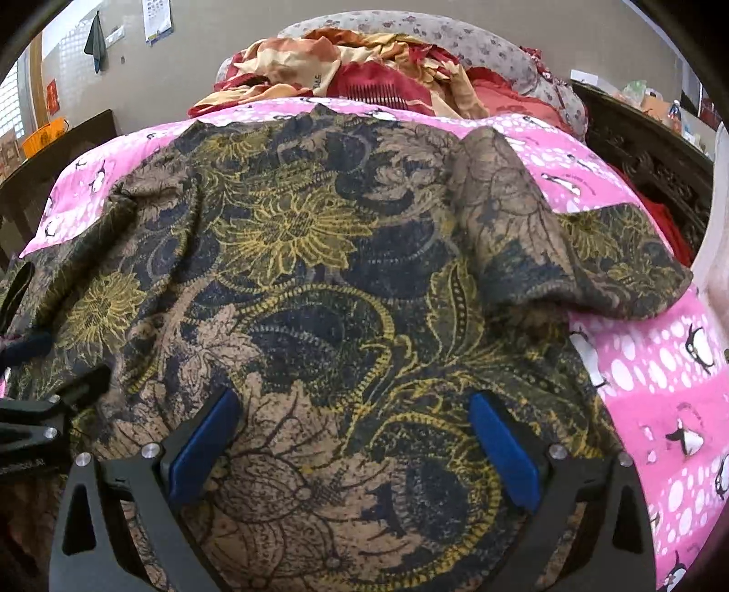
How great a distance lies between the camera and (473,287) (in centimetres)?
14.4

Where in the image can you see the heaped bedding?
(365,68)

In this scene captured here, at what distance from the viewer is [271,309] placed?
13.6 cm

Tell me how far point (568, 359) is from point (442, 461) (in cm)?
8.0

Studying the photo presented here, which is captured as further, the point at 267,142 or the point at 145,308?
the point at 267,142

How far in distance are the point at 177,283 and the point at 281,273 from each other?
0.224ft

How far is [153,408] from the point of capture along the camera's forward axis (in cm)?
9.6

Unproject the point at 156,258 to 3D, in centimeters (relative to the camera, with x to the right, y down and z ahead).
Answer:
(-14.2, -3.8, 16.2)

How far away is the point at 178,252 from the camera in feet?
0.52

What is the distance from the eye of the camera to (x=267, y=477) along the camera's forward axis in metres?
0.09

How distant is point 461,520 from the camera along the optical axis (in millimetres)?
74

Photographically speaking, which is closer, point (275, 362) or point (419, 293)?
point (275, 362)

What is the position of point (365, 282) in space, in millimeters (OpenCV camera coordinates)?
(6, -15, 147)

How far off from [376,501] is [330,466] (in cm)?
2.2

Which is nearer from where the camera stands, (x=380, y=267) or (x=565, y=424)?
(x=565, y=424)

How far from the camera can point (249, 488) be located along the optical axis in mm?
84

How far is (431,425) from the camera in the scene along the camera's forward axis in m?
0.10

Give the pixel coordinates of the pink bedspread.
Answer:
(647, 374)

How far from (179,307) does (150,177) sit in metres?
0.19
